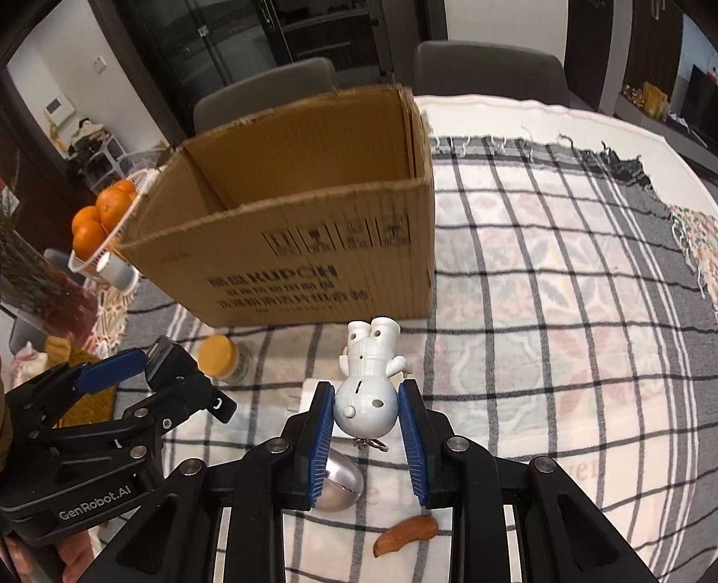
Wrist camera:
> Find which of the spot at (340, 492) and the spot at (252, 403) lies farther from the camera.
The spot at (252, 403).
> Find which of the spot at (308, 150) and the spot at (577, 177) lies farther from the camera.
The spot at (577, 177).
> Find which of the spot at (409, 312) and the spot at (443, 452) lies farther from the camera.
The spot at (409, 312).
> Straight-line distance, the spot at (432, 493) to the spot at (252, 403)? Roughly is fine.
23 cm.
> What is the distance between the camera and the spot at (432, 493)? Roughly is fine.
6 cm.
